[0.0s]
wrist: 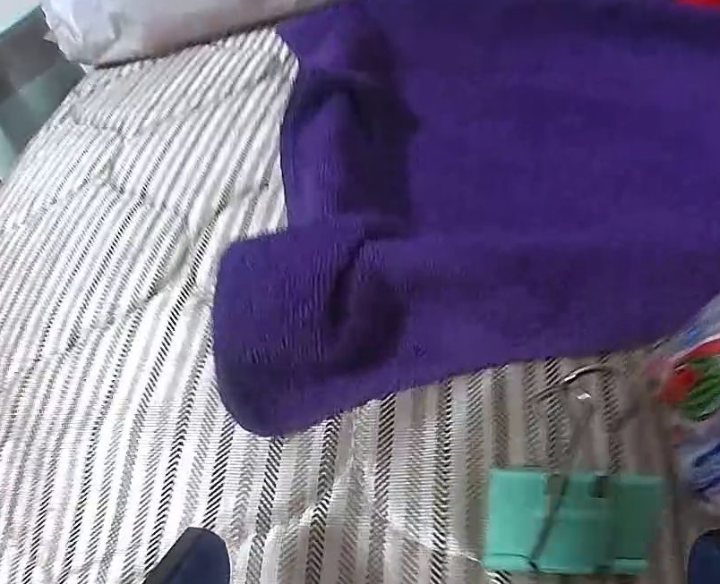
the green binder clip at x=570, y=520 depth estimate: 11.2cm
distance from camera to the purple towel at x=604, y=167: 20.2cm
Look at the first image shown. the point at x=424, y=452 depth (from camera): 14.3cm
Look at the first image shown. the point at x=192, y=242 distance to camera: 21.6cm
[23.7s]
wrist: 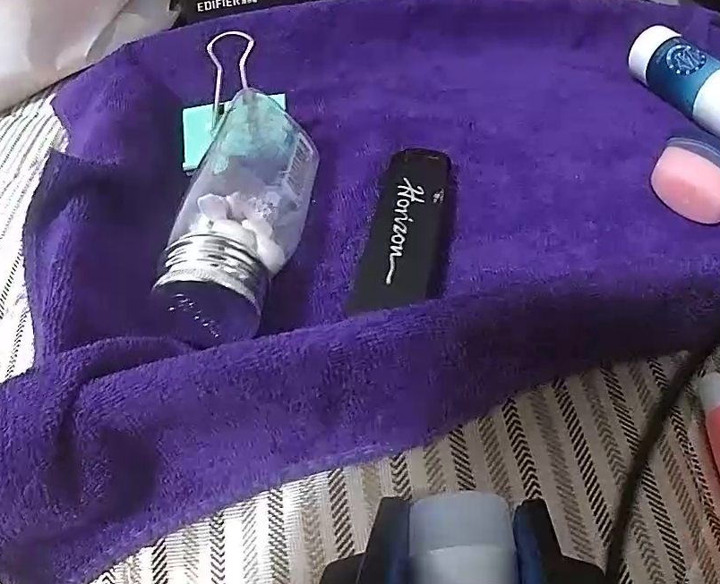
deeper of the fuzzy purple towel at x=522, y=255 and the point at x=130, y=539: the fuzzy purple towel at x=522, y=255
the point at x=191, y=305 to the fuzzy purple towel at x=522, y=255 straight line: 10.2cm
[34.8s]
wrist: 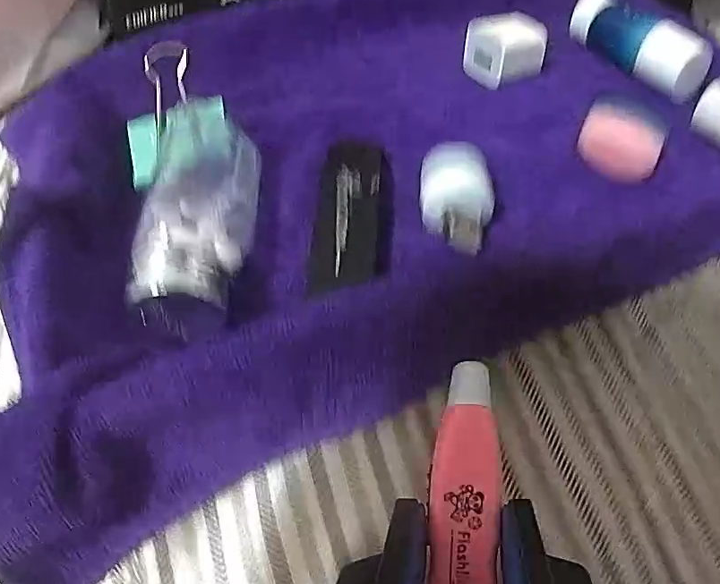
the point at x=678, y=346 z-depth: 15.5cm
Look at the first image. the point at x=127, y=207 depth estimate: 24.2cm
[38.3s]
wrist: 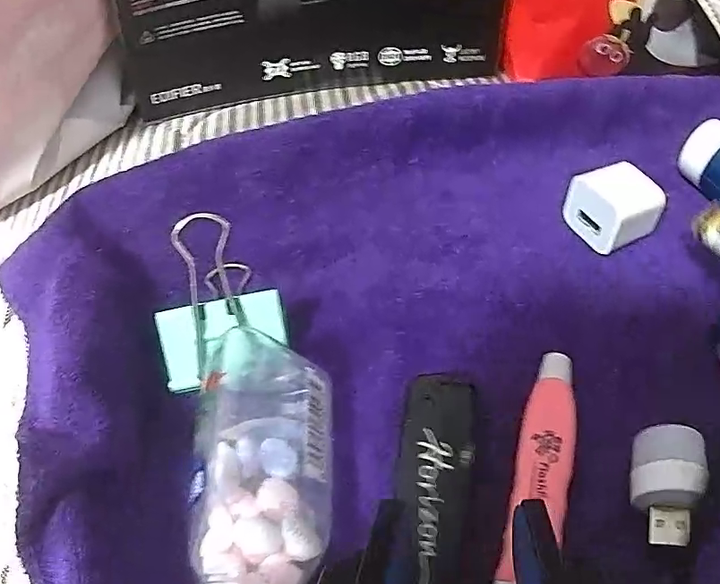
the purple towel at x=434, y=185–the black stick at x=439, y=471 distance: 13.1cm
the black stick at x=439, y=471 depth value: 14.2cm
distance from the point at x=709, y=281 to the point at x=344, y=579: 19.1cm
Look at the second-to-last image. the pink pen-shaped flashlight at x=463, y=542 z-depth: 10.5cm
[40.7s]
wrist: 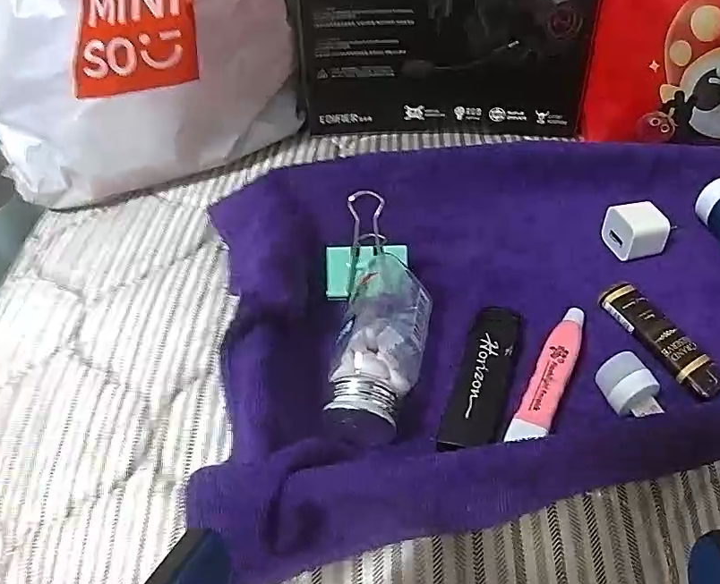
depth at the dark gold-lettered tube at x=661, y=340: 23.7cm
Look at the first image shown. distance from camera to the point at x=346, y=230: 14.0cm
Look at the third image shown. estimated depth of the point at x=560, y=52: 27.4cm
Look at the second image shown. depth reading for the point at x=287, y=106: 23.8cm
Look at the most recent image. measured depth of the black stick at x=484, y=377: 23.0cm
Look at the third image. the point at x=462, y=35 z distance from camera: 28.3cm
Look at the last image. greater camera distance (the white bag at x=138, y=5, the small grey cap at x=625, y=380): the white bag
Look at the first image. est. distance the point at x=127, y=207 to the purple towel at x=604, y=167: 21.0cm
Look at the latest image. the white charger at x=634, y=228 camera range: 27.6cm
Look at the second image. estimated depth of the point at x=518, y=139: 21.5cm
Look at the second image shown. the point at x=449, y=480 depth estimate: 12.8cm
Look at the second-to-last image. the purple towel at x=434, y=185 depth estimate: 23.2cm
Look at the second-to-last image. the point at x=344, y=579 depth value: 8.8cm
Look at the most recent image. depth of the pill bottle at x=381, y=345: 22.6cm
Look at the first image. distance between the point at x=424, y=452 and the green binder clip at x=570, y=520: 4.5cm
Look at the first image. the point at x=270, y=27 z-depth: 35.3cm
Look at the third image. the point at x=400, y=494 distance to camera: 13.3cm
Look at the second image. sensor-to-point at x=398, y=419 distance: 12.5cm
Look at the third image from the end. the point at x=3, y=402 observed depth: 16.2cm
